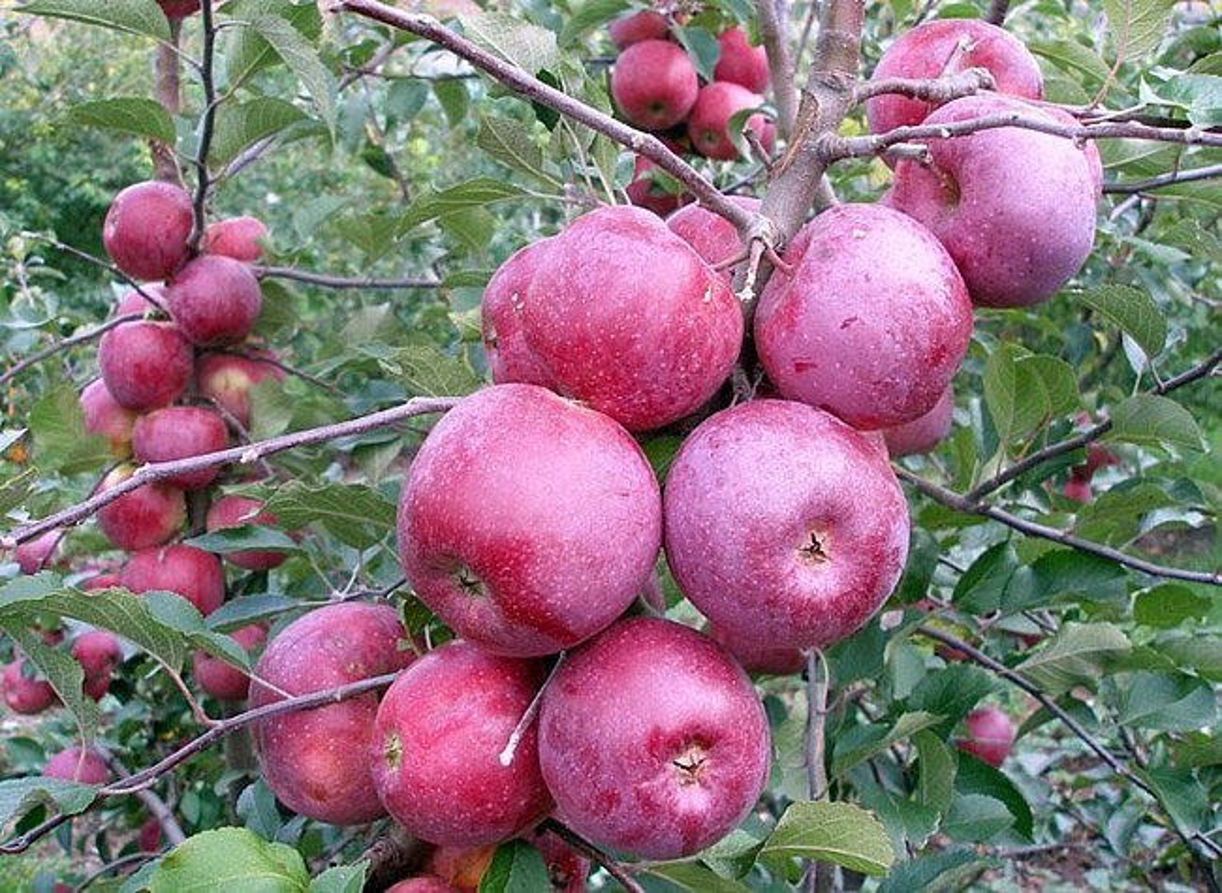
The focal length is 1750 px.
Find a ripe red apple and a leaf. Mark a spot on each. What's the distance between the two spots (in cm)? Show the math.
Ripe red apple: pixel (529, 521), depth ~ 51.1 cm
Leaf: pixel (831, 837), depth ~ 57.0 cm
Difference across the image ~ 14.3 cm
Depth difference = 57.0 - 51.1 = 5.9 cm
Total distance = sqrt(difference across the image**2 + depth difference**2) = sqrt(14.3**2 + 5.9**2) = 15.5 cm
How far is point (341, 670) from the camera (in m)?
0.633
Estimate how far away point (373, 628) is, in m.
0.647
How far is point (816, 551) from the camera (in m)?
0.526
